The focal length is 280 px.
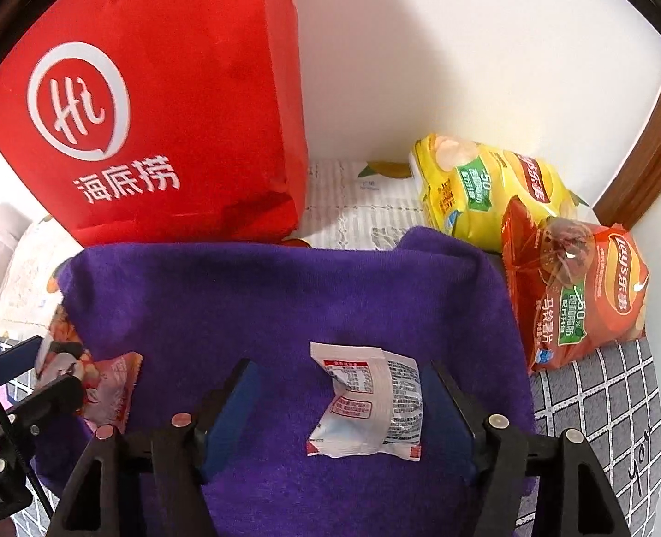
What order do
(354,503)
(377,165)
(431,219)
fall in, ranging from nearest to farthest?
(354,503), (431,219), (377,165)

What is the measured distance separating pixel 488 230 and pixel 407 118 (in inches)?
5.24

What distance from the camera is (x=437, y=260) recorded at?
0.16m

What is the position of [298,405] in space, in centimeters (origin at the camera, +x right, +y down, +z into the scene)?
(-1.9, 7.9, 14.9)

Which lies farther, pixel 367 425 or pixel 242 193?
pixel 242 193

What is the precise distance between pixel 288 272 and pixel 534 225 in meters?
0.16

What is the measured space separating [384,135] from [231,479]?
0.30 meters

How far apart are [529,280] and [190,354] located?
224 millimetres

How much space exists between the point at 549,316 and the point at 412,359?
9.3cm

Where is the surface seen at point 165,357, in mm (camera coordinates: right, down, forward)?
(-113, 58, 164)

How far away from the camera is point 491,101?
0.21 m

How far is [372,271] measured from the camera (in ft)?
0.56

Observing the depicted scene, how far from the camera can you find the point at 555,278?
137 millimetres

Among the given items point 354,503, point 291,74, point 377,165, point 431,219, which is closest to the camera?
point 354,503

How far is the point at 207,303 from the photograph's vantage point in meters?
0.18

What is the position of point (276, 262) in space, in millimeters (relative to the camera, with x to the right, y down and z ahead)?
(-33, -4, 171)

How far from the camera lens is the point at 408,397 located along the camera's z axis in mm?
133

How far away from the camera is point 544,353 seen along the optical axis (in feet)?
0.45

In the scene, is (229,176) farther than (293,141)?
No

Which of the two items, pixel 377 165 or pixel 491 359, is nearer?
pixel 491 359

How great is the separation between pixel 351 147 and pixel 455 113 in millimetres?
111

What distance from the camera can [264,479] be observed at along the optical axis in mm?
126

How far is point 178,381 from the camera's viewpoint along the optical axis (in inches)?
6.13
